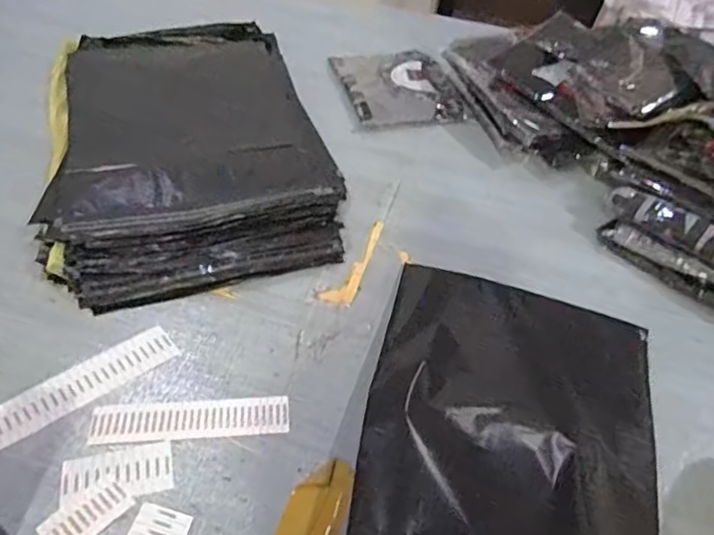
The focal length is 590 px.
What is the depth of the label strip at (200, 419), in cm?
52.9
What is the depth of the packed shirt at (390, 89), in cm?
97.8
